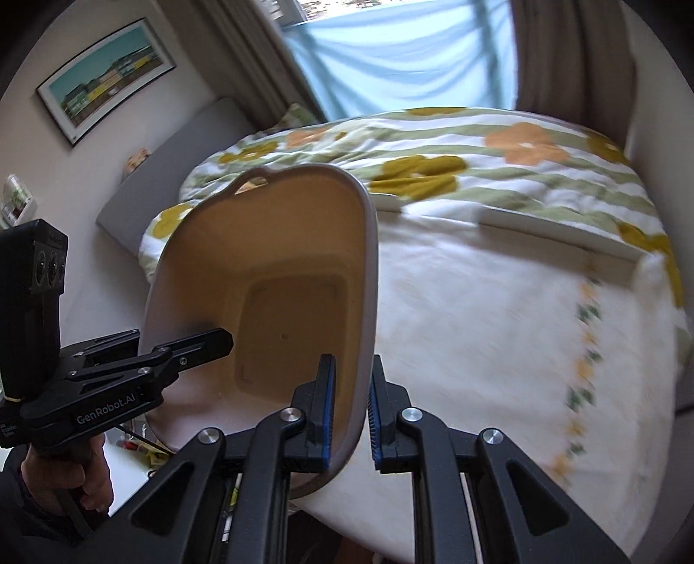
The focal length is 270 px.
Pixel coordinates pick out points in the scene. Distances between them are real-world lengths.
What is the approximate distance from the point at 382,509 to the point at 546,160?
910 mm

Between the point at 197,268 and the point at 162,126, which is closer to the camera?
the point at 197,268

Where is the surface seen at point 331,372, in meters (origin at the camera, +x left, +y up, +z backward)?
(0.006, -0.029, -0.097)

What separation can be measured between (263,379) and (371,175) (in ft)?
2.451

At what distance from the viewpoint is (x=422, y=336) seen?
26.6 centimetres

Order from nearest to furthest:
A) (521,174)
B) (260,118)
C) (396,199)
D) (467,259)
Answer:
1. (467,259)
2. (396,199)
3. (521,174)
4. (260,118)

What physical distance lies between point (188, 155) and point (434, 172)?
1.226 meters

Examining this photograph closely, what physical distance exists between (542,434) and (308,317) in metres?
0.229

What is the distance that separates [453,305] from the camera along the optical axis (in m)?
0.272

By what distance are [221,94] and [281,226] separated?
5.957ft

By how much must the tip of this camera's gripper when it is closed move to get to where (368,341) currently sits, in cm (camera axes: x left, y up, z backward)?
(-0.5, 2.2, 4.6)

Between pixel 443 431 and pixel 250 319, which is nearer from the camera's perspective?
pixel 443 431

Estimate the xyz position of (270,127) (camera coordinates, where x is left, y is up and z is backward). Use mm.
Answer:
(508, 1094, -1443)

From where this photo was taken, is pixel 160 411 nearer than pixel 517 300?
Yes

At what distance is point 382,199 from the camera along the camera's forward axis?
14.67 inches

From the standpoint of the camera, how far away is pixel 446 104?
42.44 inches

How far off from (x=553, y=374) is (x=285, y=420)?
0.826 ft

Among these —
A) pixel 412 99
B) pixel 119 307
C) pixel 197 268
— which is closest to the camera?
pixel 197 268

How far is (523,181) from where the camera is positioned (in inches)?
21.90

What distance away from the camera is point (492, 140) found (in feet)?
2.260

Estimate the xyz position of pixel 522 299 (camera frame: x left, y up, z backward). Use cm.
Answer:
(-18.8, -0.4, -24.5)

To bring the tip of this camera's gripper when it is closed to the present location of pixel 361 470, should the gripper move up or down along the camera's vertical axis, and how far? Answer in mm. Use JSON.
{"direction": "down", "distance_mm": 126}

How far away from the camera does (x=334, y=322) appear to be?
0.501 feet

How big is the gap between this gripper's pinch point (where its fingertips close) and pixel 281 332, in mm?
59

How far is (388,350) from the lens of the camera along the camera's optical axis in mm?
271

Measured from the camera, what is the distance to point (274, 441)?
0.063 metres

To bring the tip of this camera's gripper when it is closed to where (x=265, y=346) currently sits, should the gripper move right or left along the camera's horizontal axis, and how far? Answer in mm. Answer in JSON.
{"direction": "left", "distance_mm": 56}
